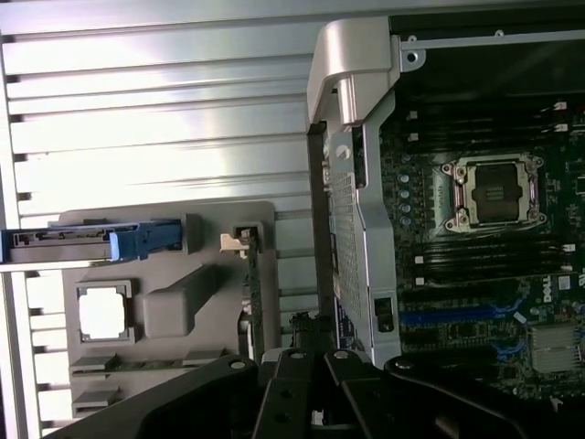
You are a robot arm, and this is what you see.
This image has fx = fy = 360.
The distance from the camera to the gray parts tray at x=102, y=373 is 13.3 inches.
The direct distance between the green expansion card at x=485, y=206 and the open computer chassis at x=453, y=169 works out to 1.9 inches.
